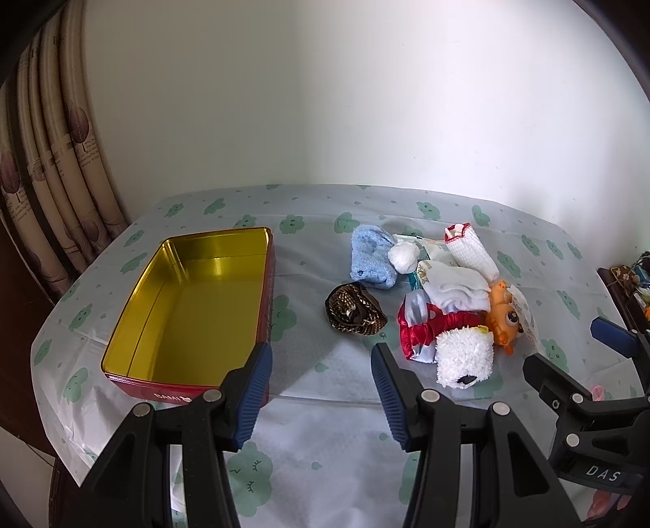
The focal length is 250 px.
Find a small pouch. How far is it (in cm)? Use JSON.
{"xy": [356, 311], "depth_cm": 26.6}
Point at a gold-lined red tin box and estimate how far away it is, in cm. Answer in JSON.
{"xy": [191, 301], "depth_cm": 32.0}
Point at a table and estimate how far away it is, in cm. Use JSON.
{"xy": [325, 427], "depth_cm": 19.4}
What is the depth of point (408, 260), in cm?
28.3
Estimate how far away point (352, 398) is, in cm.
21.3
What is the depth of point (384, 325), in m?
0.258
